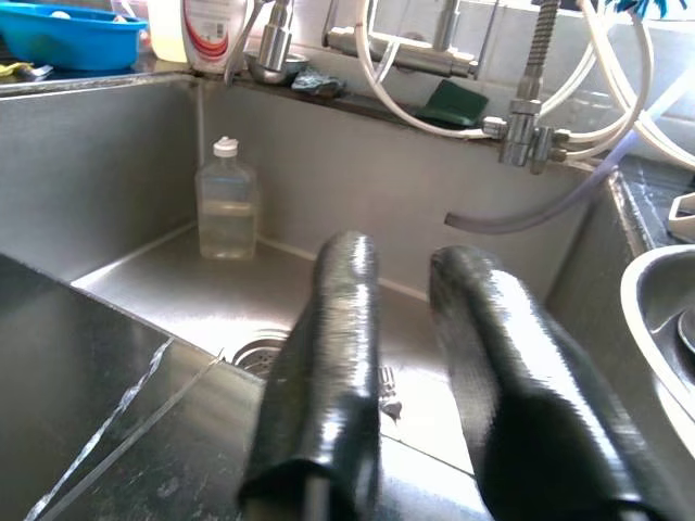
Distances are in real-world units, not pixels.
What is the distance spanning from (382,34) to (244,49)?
0.197m

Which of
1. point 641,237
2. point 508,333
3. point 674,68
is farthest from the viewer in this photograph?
point 674,68

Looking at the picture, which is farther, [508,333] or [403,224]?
[403,224]

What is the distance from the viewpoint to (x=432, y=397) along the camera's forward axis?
1.500ft

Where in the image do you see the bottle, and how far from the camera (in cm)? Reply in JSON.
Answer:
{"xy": [226, 201], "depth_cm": 58.4}

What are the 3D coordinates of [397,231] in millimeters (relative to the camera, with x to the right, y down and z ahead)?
(67, -29, 564)

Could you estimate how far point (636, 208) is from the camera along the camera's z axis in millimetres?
325

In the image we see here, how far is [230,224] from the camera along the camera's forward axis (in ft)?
1.967

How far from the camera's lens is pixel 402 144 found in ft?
1.690

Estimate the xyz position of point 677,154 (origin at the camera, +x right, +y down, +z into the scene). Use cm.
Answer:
(29.3, -8.8, 38.1)

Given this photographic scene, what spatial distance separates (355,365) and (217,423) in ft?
0.254

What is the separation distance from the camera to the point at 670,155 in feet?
1.258

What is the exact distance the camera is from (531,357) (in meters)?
0.060

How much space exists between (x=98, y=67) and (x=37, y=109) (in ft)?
0.359

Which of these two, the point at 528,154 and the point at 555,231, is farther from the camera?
the point at 555,231

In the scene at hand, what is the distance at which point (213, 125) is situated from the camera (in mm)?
620

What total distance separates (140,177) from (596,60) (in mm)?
529

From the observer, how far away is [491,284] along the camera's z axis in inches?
2.91
